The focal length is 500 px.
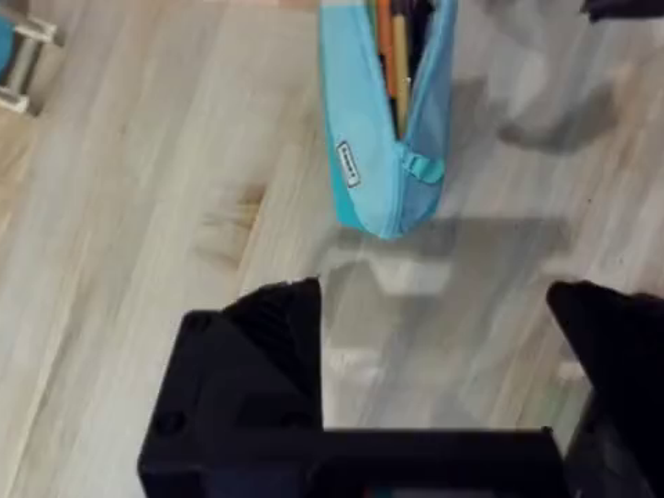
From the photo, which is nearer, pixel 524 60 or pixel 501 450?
pixel 501 450

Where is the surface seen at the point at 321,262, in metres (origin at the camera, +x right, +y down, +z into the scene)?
(-0.009, 0.011, 0.411)

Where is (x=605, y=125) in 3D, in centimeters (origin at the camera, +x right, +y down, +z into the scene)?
(20.1, -9.1, 37.7)

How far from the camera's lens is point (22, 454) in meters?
0.454

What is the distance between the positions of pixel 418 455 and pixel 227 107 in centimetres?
38.2

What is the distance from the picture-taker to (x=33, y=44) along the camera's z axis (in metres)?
0.463

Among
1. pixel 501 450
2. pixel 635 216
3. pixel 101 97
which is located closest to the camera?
pixel 501 450

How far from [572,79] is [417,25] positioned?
123 mm

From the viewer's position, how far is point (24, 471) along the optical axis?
1.488 ft

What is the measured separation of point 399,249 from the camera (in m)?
0.401

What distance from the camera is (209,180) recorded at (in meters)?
0.431

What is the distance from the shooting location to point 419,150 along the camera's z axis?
321 mm

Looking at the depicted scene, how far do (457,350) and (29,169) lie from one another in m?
0.414

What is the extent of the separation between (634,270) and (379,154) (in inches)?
8.25

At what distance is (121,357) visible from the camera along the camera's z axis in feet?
1.444

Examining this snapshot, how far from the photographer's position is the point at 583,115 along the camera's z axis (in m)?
0.380

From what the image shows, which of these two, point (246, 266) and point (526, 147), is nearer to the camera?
point (526, 147)

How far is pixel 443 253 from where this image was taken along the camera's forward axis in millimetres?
394

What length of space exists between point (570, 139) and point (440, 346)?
0.603ft

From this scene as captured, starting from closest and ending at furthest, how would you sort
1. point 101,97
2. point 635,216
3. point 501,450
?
1. point 501,450
2. point 635,216
3. point 101,97

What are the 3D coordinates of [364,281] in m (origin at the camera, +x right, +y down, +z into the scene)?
(0.026, 0.026, 0.404)

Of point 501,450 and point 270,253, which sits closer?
point 501,450

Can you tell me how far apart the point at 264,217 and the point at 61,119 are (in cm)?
21.7
